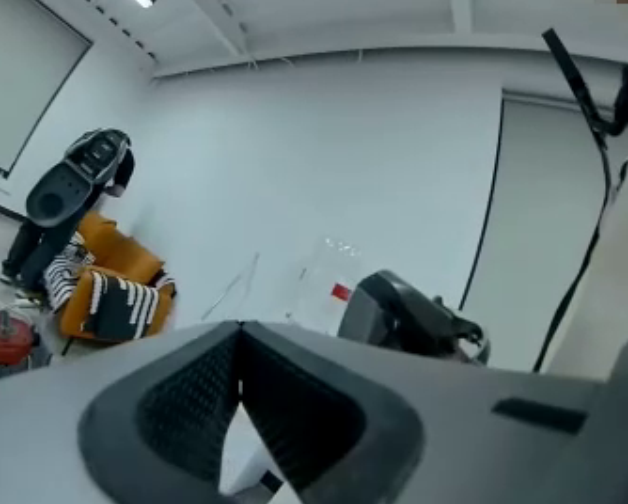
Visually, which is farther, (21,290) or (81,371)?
(21,290)

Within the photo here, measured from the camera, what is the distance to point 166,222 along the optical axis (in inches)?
85.93

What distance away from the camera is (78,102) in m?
2.41

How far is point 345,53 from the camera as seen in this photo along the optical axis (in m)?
1.93

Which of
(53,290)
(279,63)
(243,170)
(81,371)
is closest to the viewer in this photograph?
(81,371)

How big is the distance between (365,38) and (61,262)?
106.28 inches

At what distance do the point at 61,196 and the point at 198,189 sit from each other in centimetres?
107.0

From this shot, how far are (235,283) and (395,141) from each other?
129.1 cm

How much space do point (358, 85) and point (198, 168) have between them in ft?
4.81

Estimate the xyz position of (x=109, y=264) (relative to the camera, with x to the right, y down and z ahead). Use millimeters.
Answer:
(-1509, 161, 1808)

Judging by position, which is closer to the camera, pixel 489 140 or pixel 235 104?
pixel 489 140

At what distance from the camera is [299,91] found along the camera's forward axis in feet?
6.57

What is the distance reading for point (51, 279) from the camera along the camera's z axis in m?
1.37

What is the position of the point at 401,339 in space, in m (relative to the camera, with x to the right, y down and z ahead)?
(0.054, 0.054, 0.181)

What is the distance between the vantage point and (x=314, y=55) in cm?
204.6

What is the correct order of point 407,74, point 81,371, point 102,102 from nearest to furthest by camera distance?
point 81,371
point 407,74
point 102,102

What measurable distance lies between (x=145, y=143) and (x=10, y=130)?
1836 millimetres

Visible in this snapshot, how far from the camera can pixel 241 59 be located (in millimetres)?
2233

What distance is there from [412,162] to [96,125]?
3.75 m

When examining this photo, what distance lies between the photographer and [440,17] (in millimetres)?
1457

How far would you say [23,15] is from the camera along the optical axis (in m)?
1.42

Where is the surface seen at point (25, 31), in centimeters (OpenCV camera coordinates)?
(-330.6, -251.6, 153.2)
